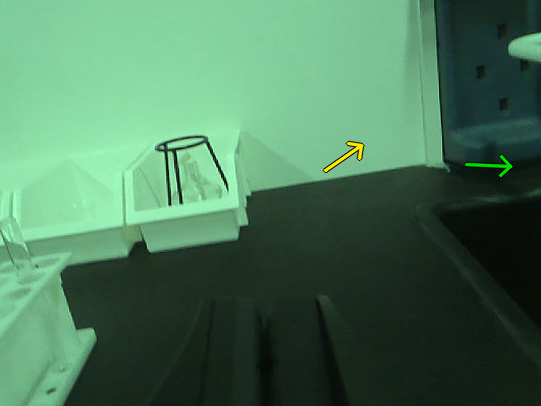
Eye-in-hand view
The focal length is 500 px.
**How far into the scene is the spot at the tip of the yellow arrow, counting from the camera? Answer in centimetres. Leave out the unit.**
88.3

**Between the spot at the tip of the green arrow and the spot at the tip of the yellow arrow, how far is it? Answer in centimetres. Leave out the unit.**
23.7

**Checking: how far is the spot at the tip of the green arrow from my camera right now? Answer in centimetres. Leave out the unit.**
78.0

